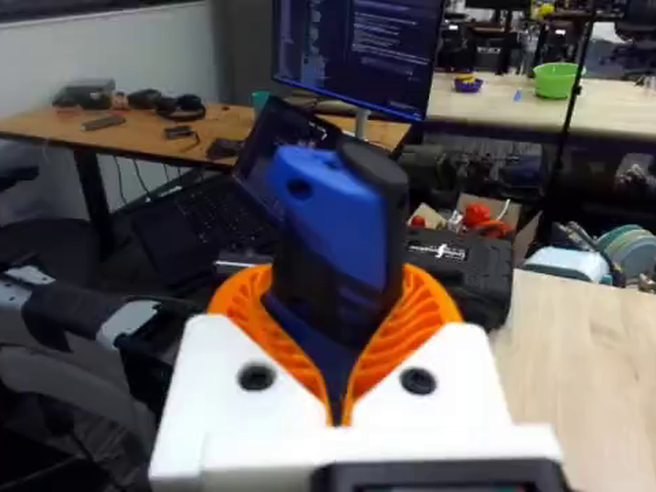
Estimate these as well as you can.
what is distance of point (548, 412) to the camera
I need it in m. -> 0.589 meters
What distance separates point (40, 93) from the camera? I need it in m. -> 2.156 meters
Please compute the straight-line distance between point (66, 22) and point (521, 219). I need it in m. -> 2.153 meters
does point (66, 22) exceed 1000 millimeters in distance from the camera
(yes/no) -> Yes
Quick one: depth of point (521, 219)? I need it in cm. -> 120.2 centimeters
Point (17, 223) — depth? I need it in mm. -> 1790 millimeters
